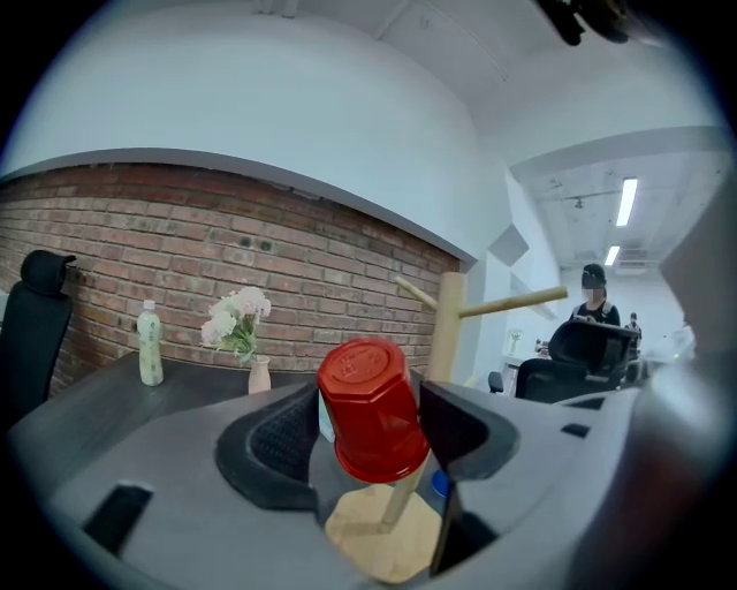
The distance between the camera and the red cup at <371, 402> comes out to 0.086 m.
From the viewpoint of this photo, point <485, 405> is 0.067 m away.
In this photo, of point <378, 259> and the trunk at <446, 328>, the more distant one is point <378, 259>.
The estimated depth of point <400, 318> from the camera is 0.830 m.
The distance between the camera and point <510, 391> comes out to 1.428 m.
